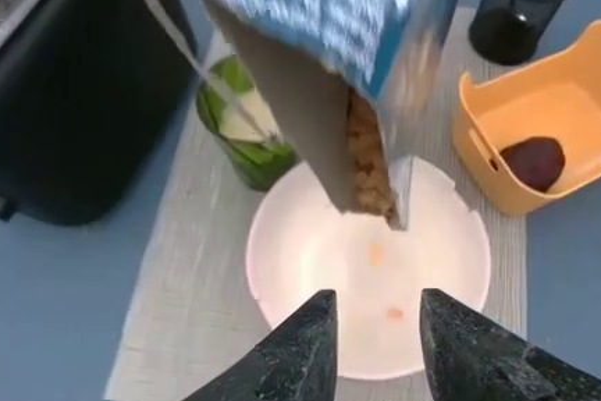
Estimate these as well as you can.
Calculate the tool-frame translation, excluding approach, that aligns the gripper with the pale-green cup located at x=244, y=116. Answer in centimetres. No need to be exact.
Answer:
That's 10 cm left and 2 cm up.
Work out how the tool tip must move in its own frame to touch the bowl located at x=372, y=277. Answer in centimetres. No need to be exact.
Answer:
The gripper should go 1 cm right, 13 cm down and 28 cm forward.
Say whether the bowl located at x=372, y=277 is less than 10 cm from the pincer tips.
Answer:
No
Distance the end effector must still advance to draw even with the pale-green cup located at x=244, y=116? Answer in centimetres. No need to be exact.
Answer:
30 cm ahead.
